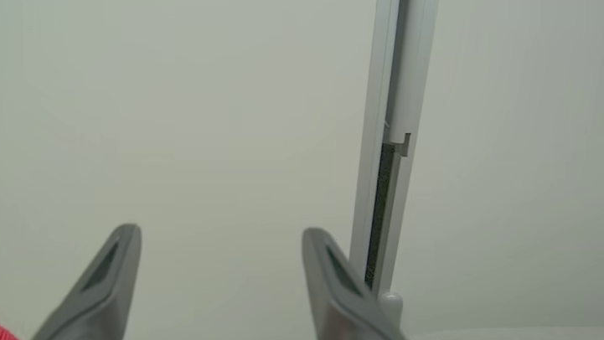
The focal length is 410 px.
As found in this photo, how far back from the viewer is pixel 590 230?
0.714 metres

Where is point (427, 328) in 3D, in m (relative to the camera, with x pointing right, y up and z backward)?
(0.212, -0.271, -0.718)

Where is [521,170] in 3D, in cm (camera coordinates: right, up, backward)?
(31.7, -0.3, -66.6)

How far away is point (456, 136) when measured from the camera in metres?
0.634

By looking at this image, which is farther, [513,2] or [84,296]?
[513,2]

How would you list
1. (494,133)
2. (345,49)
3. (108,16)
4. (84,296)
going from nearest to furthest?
(84,296) → (108,16) → (345,49) → (494,133)

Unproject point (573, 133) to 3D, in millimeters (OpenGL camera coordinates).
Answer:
(384, 49, -664)

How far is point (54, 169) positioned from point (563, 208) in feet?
2.500

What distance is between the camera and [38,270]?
1.818 ft

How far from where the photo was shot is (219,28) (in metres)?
0.533

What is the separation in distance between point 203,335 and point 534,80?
61.2 cm

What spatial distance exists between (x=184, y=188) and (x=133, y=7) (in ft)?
0.793

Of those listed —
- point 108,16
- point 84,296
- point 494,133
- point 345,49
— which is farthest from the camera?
point 494,133

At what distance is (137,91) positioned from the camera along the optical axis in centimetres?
52.9

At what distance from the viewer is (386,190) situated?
0.644m

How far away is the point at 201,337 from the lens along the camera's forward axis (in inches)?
24.93

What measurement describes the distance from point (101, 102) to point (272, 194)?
0.878ft

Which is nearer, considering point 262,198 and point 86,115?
point 86,115

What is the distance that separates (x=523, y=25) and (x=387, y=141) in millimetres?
223

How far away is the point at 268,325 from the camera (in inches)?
25.64

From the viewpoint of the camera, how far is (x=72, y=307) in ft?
0.231

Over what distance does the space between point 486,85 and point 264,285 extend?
0.423 metres

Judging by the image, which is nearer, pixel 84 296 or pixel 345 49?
pixel 84 296
